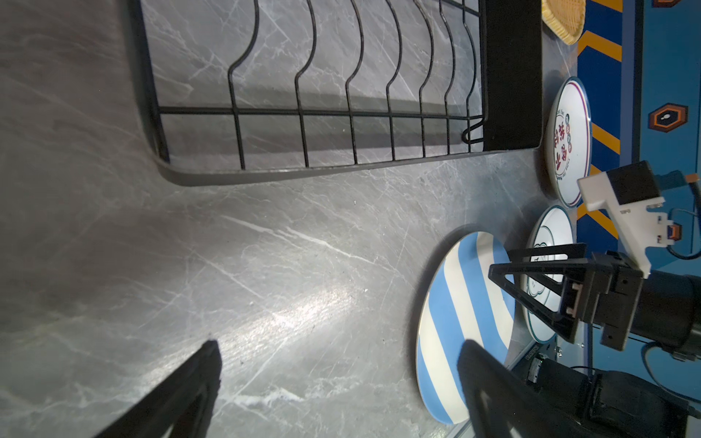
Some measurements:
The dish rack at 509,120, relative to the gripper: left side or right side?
right
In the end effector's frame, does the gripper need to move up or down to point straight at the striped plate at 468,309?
down
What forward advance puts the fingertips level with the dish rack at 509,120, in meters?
about 0.185 m
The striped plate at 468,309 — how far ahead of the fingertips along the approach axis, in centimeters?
about 15.1 cm
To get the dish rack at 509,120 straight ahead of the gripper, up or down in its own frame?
up
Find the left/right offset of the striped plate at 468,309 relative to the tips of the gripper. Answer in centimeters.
right 15.0 cm
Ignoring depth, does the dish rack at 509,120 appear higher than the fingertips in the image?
yes
